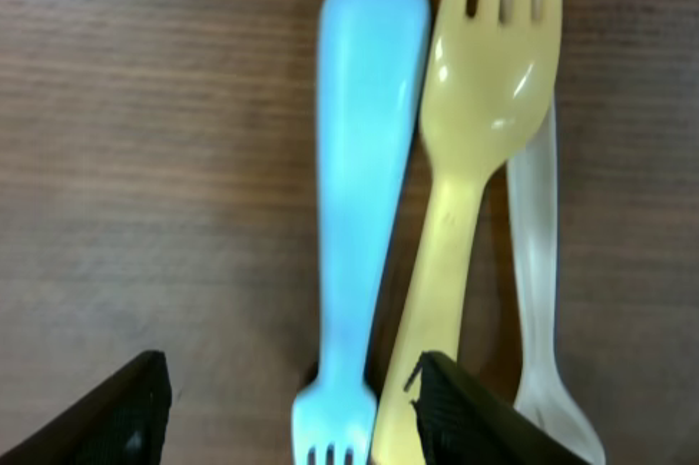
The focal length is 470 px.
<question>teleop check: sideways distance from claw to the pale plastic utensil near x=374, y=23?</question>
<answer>1.6 cm right</answer>
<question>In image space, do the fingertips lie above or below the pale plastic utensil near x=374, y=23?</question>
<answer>below</answer>
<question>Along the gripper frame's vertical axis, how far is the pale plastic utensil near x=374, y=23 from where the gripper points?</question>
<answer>6.5 cm up</answer>
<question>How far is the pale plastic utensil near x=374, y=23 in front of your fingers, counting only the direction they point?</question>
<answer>2.8 cm</answer>
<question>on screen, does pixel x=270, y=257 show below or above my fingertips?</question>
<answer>above</answer>
